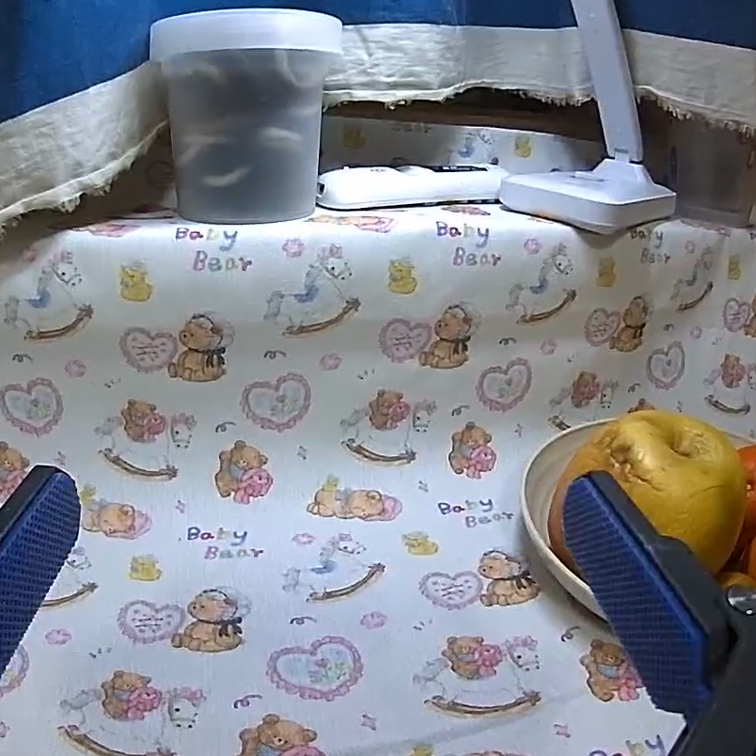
What is the camera-frame offset (left/right, up/down, forward/back) of the white desk lamp near (588, 193) relative to the lidded translucent tub near (246, 119)? Round it.
Answer: 19 cm right, 3 cm down, 3 cm forward
Work out the camera-relative left/right, up/down and forward/back move that takes the lidded translucent tub near (246, 119) to the spot where the white remote near (403, 185) is. Round it.
Answer: 9 cm right, 2 cm down, 6 cm forward
Robot gripper fingers open to 20 cm: is the lidded translucent tub near (246, 119) too wide to fit between them? Answer yes or no.
Answer: no
